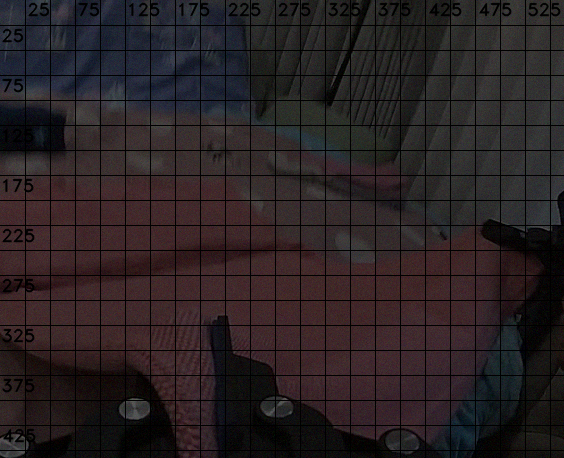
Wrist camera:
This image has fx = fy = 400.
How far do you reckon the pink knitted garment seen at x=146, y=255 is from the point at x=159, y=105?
1.013 metres
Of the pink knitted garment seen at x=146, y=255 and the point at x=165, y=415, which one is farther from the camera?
the pink knitted garment seen at x=146, y=255
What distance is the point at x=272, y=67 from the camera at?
1.858 metres
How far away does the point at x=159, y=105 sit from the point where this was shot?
1.276 metres
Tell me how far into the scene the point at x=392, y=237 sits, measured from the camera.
0.682 metres
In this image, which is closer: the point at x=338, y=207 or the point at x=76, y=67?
the point at x=338, y=207
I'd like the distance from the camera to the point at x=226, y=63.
1.467 metres
